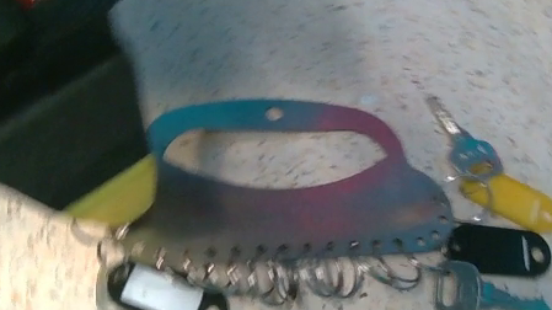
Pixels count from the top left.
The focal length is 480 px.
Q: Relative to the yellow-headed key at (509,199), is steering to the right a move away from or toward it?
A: toward
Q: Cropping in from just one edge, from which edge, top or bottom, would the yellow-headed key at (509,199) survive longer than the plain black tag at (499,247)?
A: bottom
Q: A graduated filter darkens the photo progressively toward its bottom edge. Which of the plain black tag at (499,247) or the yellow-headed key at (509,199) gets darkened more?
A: the plain black tag
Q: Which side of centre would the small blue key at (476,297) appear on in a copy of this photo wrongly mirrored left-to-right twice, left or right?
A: right
